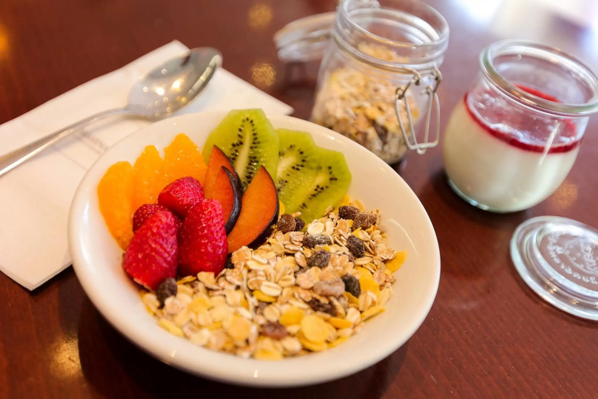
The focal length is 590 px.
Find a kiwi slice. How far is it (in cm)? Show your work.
Pixel: (295, 167)
Edge pixels: (291, 213), (297, 131)
Size in the image = √((297 − 291)² + (213 − 131)²) = 82 px
Physical size ≈ 4.6 cm
Depth = focal length × physical size / size in the image = 590 × 4.6 / 82 = 33.1 cm
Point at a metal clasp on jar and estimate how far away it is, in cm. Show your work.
Pixel: (428, 116)
Edge pixels: (418, 153), (420, 73)
Size in the image = √((420 − 418)² + (153 − 73)²) = 80 px
Physical size ≈ 4.8 cm
Depth = focal length × physical size / size in the image = 590 × 4.8 / 80 = 35.4 cm
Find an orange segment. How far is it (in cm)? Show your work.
Pixel: (117, 201)
Edge pixels: (115, 163), (120, 247)
Size in the image = √((120 − 115)² + (247 − 163)²) = 84 px
Physical size ≈ 3.9 cm
Depth = focal length × physical size / size in the image = 590 × 3.9 / 84 = 27.4 cm
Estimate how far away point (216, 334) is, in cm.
24.1
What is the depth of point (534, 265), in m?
0.34
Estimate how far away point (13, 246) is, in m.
0.28
